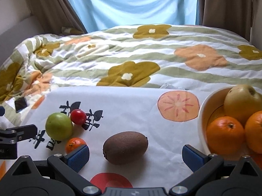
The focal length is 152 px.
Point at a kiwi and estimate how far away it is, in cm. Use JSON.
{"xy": [125, 147], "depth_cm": 20.0}
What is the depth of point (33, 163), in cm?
7.0
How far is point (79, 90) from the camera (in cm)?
36.0
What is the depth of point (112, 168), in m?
0.216
